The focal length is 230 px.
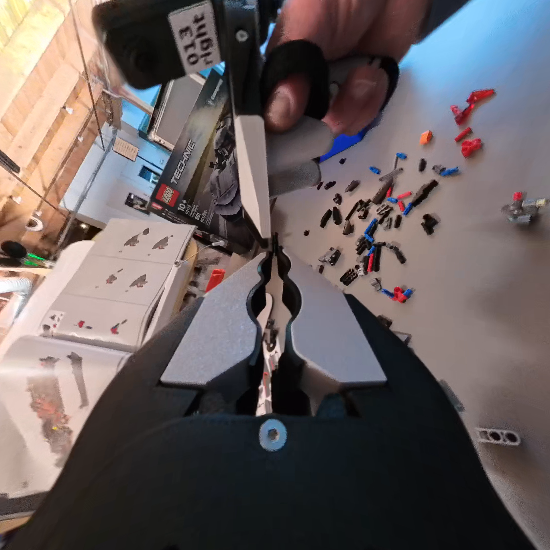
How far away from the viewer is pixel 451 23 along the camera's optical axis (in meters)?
0.333

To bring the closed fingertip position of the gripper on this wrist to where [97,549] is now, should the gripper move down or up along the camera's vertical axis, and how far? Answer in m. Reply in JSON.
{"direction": "down", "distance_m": 0.058}

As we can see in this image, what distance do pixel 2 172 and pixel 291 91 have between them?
627.2 cm

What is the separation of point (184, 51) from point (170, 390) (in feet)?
0.737

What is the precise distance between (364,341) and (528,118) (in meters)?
0.294

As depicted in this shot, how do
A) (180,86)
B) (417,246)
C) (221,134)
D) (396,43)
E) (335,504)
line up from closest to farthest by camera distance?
(335,504)
(396,43)
(417,246)
(221,134)
(180,86)

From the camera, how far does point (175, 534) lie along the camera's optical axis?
0.037 m

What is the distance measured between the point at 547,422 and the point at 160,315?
404 millimetres

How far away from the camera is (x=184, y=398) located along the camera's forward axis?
2.35 inches

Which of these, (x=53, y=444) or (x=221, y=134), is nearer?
(x=53, y=444)

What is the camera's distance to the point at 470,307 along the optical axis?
0.635ft

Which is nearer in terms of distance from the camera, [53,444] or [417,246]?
[417,246]

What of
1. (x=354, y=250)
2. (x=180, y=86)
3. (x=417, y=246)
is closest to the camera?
(x=417, y=246)

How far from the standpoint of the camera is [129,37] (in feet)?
0.487

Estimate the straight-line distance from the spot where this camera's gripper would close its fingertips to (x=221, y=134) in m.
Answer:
0.563

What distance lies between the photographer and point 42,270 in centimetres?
469.1

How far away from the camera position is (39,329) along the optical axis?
0.374 meters

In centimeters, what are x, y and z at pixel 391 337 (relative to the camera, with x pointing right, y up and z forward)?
(3.9, -2.1, 7.6)

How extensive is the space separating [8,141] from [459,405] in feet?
21.213

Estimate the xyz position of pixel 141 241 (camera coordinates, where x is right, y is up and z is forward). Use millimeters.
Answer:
(-254, 63, 440)

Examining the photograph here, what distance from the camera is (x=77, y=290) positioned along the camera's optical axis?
40.0 cm

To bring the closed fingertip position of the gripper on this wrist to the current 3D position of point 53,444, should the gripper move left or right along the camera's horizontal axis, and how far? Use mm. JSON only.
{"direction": "left", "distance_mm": 314}

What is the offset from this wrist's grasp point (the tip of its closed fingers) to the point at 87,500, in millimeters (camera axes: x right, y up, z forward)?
(-33, -55, -111)

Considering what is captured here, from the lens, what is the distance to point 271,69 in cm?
12.3

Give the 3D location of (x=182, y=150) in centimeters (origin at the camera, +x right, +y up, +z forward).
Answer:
(-21.2, 28.6, 52.9)

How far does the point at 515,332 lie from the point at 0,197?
6391 millimetres
